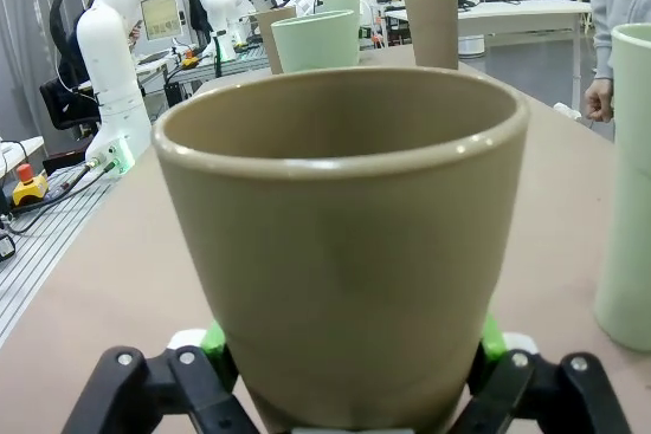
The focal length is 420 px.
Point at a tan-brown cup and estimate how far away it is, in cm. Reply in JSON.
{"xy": [330, 190], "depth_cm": 5.6}
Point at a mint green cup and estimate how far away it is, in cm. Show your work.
Position in the image: (317, 40)
Opposite edges: (277, 46), (357, 37)
Apparent size = sqrt((357 - 277)**2 + (46 - 37)**2) = 81 px
Real size ~ 8.1 cm
Distance from the camera = focal length * real size / apparent size = 420 * 8.1 / 81 = 42.0 cm
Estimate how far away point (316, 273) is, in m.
0.062
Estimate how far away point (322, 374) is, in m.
0.073
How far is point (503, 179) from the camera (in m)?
0.065
